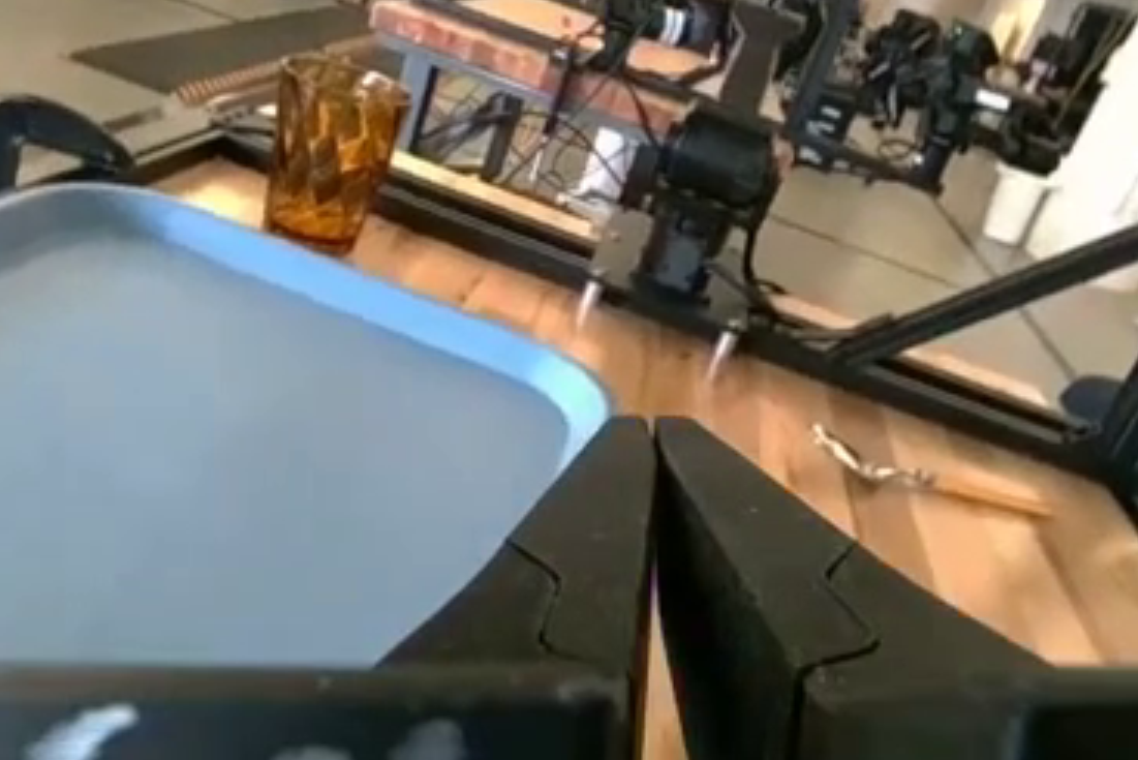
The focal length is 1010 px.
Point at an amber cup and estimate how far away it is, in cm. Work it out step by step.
Location: (345, 107)
Edge pixels: (277, 139), (387, 171)
Apparent size = sqrt((387 - 277)^2 + (171 - 139)^2) = 115 px
True size ≈ 7.7 cm
Depth = focal length * true size / apparent size = 1010 * 7.7 / 115 = 67.6 cm
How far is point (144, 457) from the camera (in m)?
0.42
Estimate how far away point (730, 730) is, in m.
0.07
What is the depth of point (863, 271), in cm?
375.0
